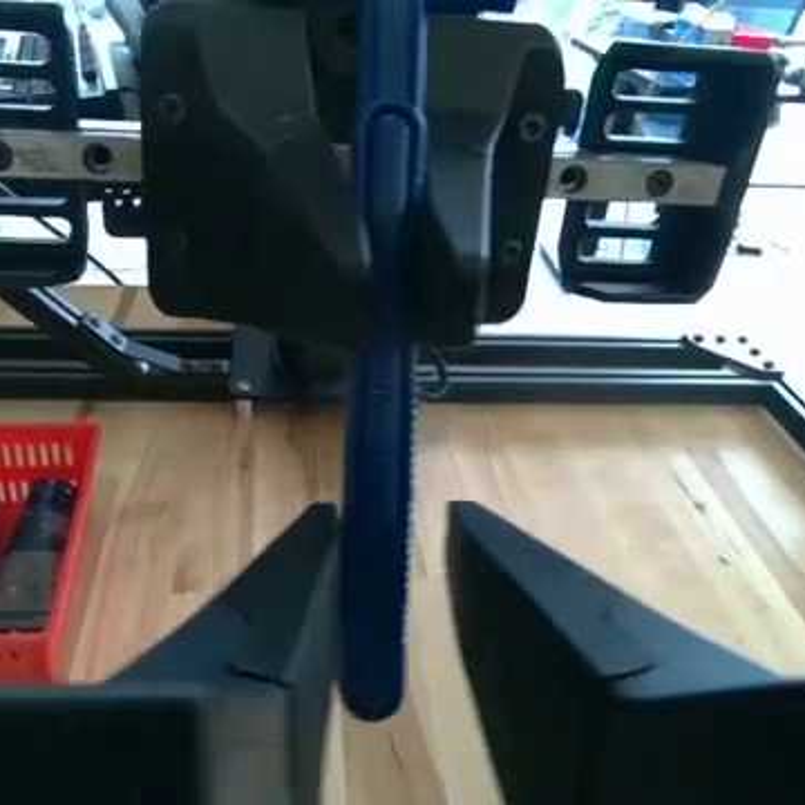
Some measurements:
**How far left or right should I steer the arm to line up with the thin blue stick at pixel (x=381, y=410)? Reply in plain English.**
The left/right displacement of the thin blue stick at pixel (x=381, y=410) relative to the tool tip is 0.5 centimeters left.

